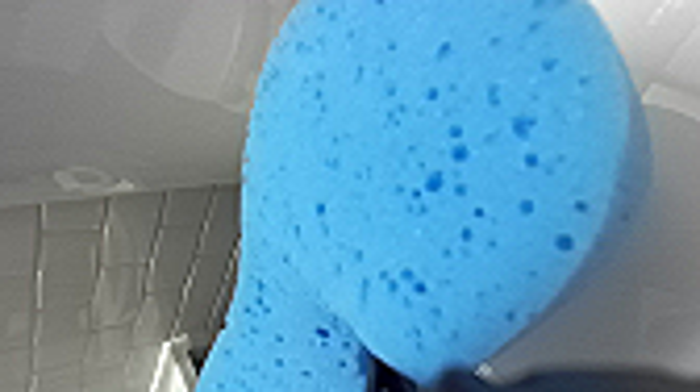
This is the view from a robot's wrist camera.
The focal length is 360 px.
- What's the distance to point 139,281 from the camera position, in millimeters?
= 651
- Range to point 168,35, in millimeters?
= 303
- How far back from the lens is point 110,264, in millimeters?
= 599
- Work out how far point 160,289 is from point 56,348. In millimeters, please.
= 188
